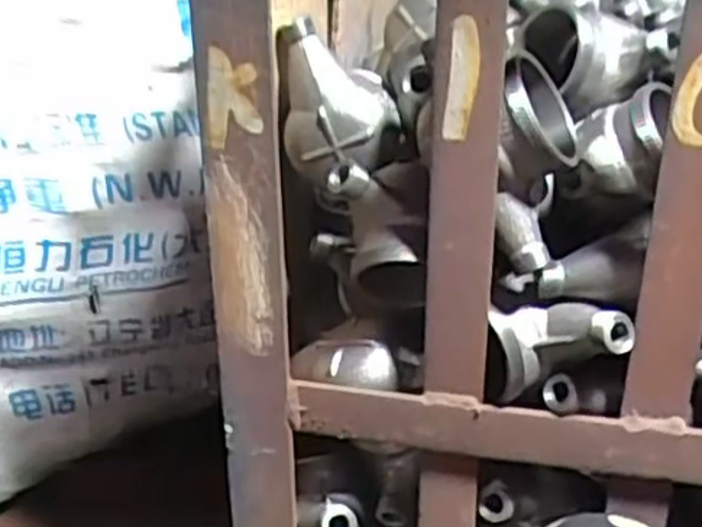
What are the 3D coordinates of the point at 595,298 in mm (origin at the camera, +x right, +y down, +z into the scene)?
(158, 23, 595)

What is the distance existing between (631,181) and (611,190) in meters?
0.016

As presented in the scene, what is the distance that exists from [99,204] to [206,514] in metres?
0.368

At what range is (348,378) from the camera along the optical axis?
647 mm

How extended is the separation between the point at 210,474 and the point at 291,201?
49.7 cm

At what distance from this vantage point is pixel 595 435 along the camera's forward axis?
0.603 m

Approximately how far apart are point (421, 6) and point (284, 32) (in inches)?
5.41

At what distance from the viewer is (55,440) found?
3.213 feet

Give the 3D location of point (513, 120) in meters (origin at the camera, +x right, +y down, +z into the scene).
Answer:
(0.097, -0.085, 0.550)

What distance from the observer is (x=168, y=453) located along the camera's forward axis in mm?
1062

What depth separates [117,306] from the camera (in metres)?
0.916

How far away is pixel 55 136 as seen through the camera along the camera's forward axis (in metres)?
0.813

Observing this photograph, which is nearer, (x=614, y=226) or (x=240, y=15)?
(x=240, y=15)

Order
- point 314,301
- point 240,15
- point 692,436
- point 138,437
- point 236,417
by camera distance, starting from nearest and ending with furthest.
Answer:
1. point 240,15
2. point 692,436
3. point 236,417
4. point 314,301
5. point 138,437

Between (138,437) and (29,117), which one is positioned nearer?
(29,117)

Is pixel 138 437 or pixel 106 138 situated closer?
pixel 106 138

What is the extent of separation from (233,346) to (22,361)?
1.186 ft

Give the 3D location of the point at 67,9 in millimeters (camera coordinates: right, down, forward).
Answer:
(-241, -216, 778)

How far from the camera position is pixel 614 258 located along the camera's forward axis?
1.938 feet

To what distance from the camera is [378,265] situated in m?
0.612

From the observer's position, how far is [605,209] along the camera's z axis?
606mm

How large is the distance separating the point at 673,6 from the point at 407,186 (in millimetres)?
280

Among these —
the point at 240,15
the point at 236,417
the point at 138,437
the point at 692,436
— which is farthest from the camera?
the point at 138,437
